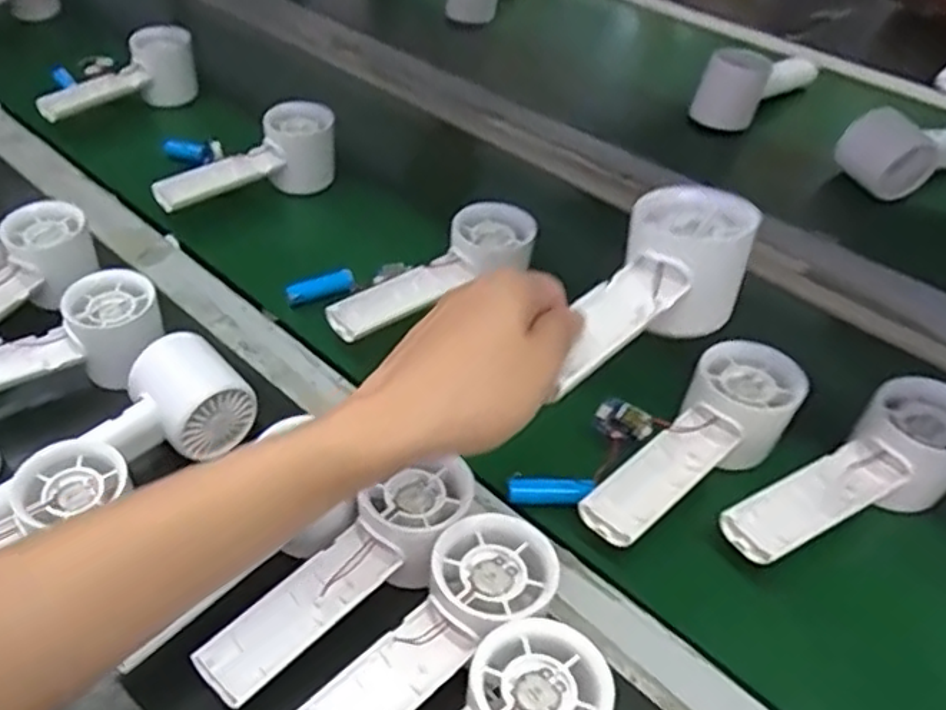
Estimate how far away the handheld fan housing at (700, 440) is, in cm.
45.3
